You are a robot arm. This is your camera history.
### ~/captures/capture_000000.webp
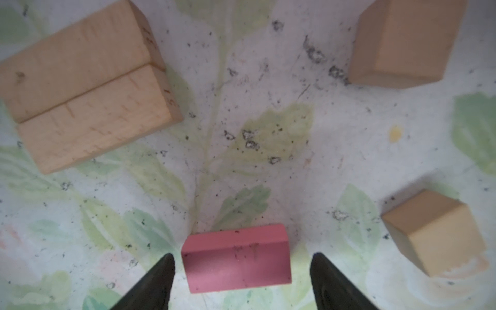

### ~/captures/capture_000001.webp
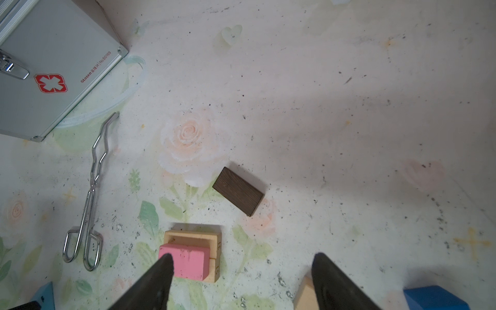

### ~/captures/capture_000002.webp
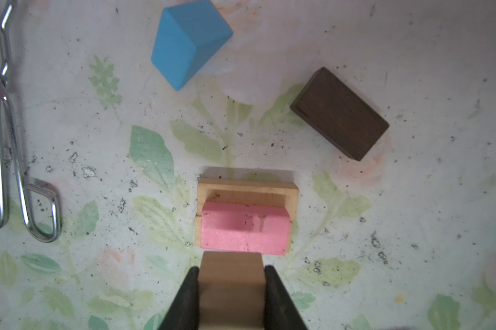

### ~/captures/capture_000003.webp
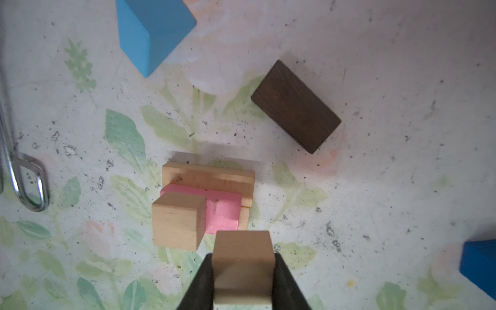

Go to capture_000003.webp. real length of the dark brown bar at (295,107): 0.059 m
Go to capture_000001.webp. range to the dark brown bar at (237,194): 0.209 m
